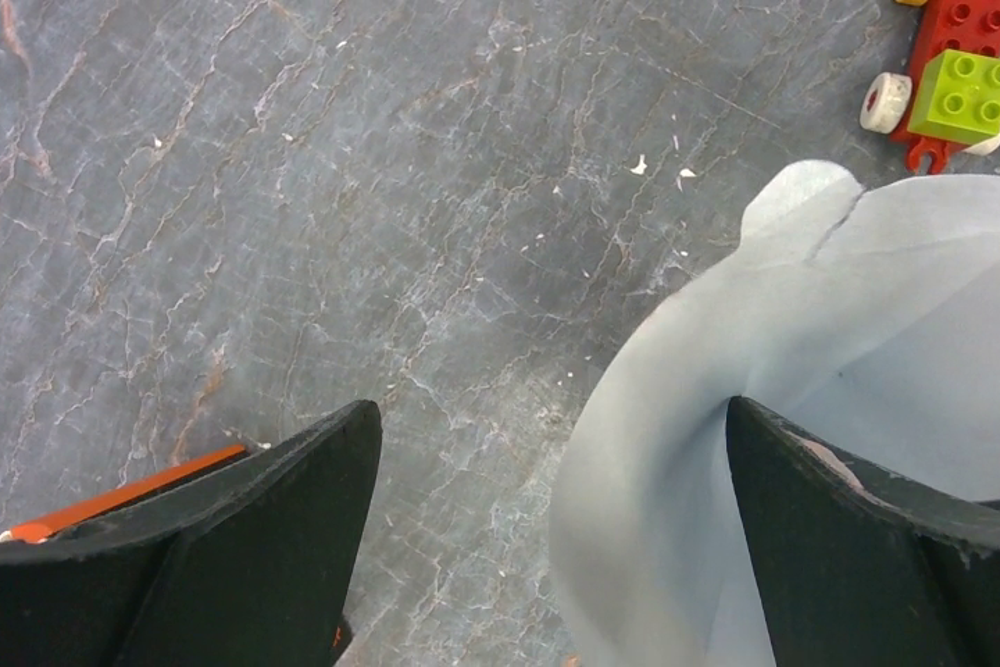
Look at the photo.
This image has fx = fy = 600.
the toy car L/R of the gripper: Right.
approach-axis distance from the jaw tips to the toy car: 162 millimeters.
